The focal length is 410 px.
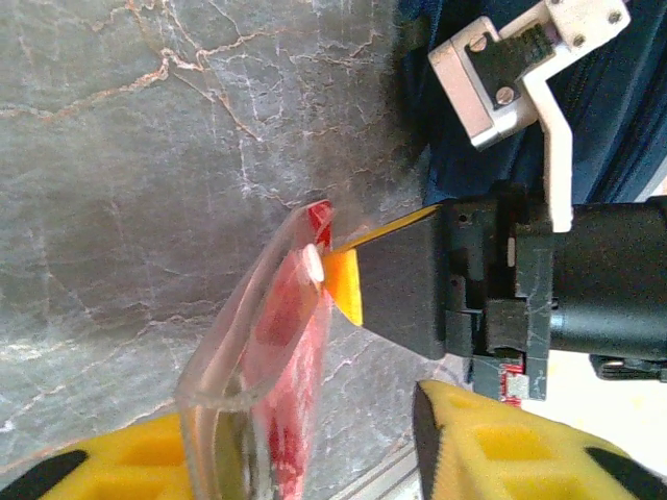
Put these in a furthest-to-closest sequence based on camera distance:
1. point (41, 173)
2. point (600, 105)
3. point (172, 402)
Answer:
point (600, 105)
point (172, 402)
point (41, 173)

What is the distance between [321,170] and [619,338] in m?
0.13

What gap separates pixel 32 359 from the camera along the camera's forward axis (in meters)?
0.12

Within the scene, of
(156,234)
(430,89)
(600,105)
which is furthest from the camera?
(430,89)

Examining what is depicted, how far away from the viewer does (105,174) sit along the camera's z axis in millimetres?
124

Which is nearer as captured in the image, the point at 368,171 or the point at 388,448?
the point at 368,171

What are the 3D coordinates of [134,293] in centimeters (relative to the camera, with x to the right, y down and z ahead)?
(-6.6, 1.5, 14.0)

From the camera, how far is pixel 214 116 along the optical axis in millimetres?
145

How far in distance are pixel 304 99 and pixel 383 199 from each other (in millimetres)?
82

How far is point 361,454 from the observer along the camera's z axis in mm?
299

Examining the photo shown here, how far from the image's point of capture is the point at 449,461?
6.4 cm

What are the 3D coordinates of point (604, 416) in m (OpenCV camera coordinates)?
(0.453, 0.270, 0.664)

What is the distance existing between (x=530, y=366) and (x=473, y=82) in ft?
0.32

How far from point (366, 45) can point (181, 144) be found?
0.348 ft

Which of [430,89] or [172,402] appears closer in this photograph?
[172,402]

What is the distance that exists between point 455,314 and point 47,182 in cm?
14.2

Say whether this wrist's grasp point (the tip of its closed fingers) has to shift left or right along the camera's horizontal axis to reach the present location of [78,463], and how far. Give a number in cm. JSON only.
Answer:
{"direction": "left", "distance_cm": 3.9}

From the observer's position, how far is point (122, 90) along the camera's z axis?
121 mm

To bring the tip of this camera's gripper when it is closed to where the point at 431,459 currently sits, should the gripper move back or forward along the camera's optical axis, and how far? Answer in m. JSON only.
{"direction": "back", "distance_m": 0.018}

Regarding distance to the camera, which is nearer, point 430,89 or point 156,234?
point 156,234

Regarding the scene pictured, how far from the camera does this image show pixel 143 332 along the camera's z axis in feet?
0.48

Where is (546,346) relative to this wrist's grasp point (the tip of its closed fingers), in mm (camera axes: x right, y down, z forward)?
(66, -5, 31)

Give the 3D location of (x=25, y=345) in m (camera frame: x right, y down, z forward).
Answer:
(-0.089, 0.028, 0.120)

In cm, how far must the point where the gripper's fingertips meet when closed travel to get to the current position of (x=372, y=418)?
22.5

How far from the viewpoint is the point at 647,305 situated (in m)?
0.13

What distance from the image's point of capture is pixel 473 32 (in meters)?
0.14
